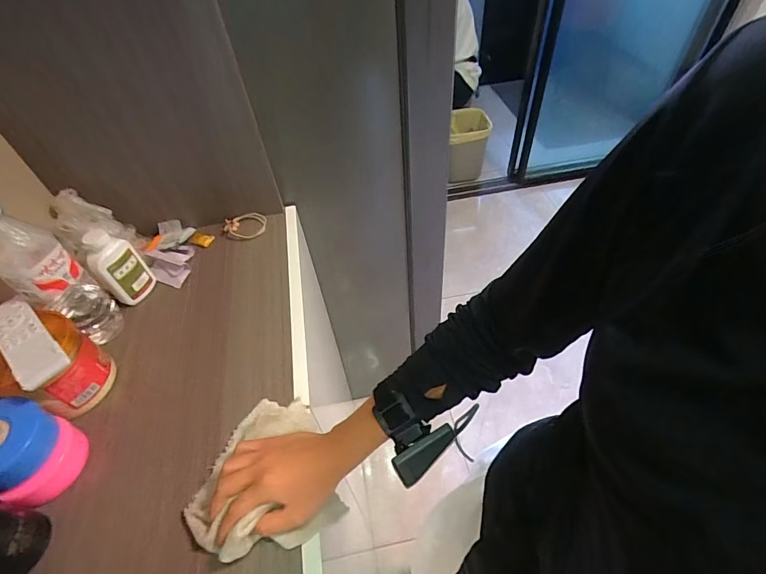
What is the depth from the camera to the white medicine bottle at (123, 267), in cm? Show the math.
Edge pixels: (88, 230), (144, 299)
Real size parallel to the image plane: about 12.7 cm
Size in pixels = sqrt((144 - 88)^2 + (299 - 230)^2) = 89 px
Focal length: about 400 px
Distance = focal length * real size / size in pixels = 400 * 12.7 / 89 = 57.1 cm
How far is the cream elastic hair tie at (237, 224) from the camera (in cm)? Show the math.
Edge pixels: (222, 232), (267, 223)
Real size parallel to the image plane: about 8.0 cm
Size in pixels = sqrt((267 - 222)^2 + (232 - 223)^2) = 46 px
Distance = focal length * real size / size in pixels = 400 * 8.0 / 46 = 69.6 cm
